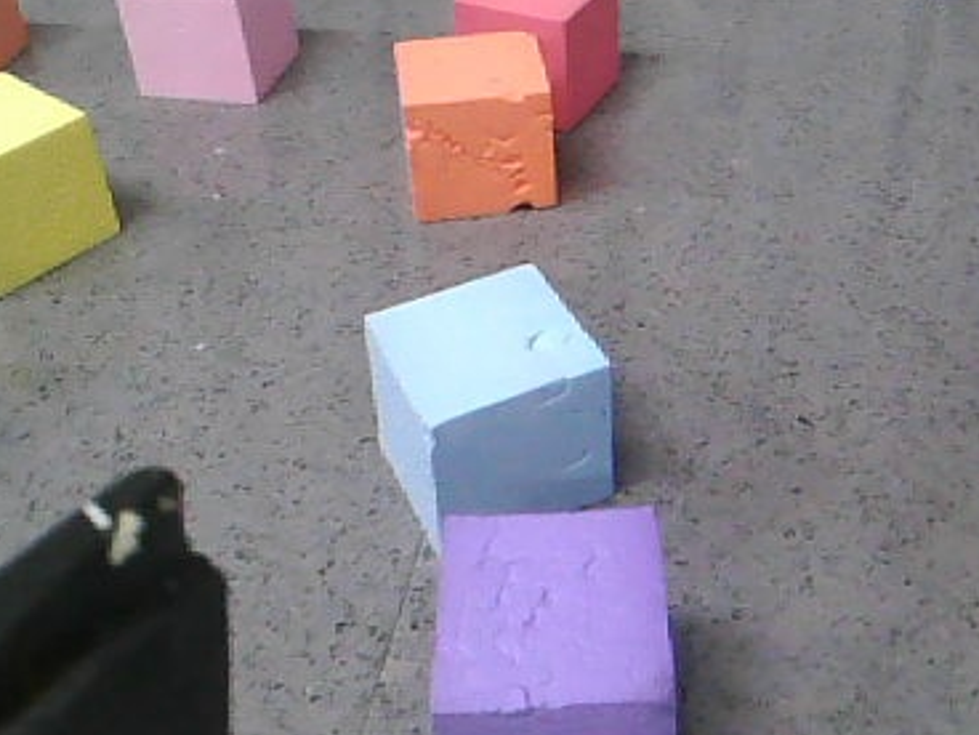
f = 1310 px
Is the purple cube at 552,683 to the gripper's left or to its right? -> left
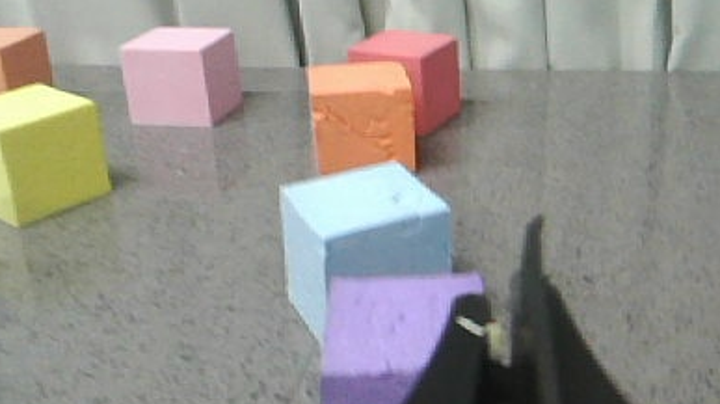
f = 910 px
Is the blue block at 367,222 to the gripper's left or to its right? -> left
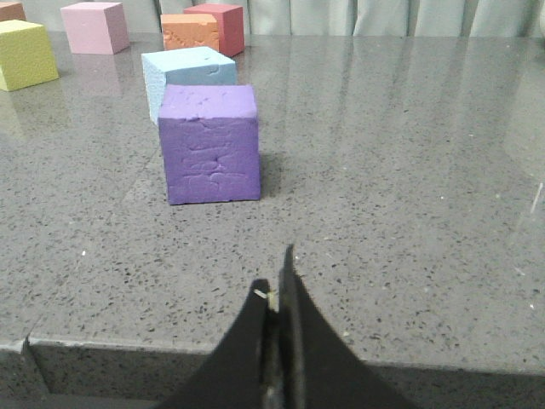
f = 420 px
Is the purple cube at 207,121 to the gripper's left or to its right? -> left
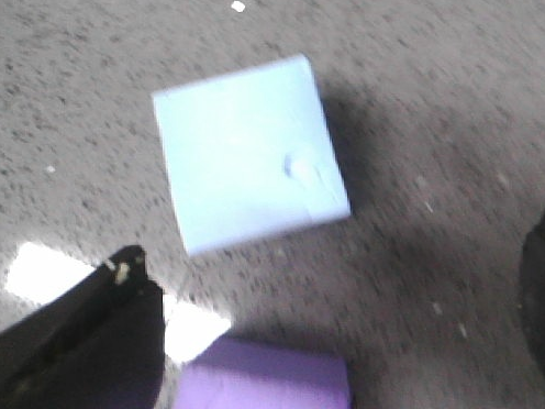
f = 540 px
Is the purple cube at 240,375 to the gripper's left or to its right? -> left
